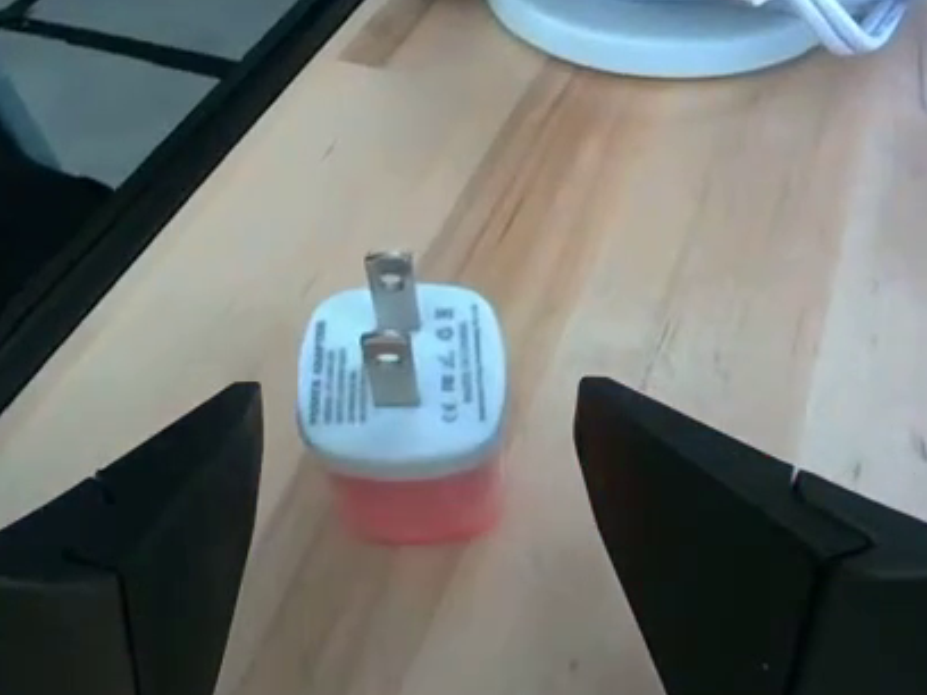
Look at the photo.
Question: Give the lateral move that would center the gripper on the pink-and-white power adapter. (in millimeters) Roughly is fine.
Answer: 6 millimeters left.

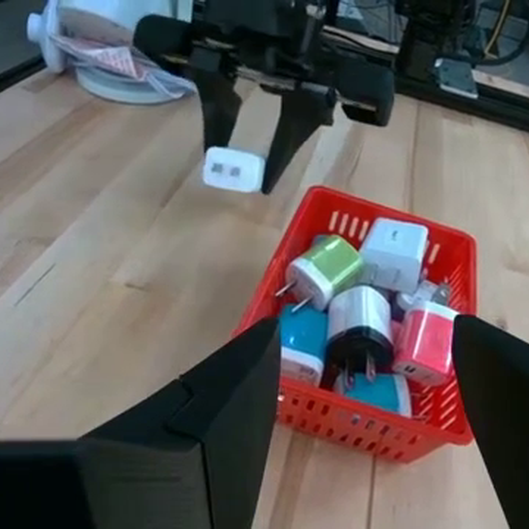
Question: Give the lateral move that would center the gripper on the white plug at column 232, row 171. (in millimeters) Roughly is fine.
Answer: 80 millimeters left.

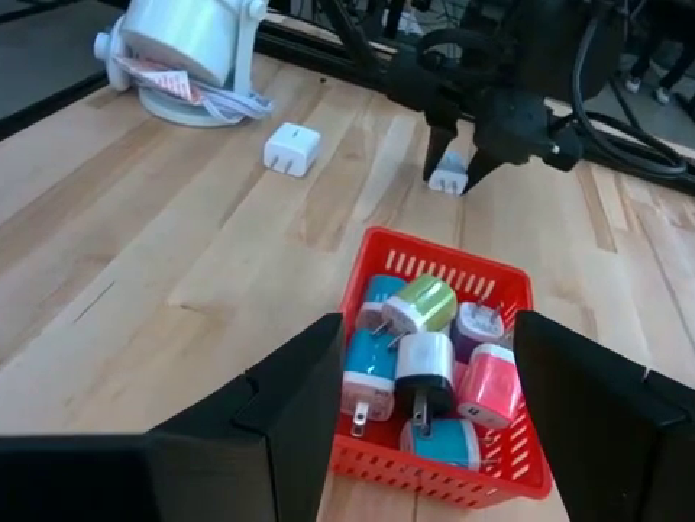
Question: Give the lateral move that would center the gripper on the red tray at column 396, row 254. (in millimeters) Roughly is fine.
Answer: 11 millimeters left.

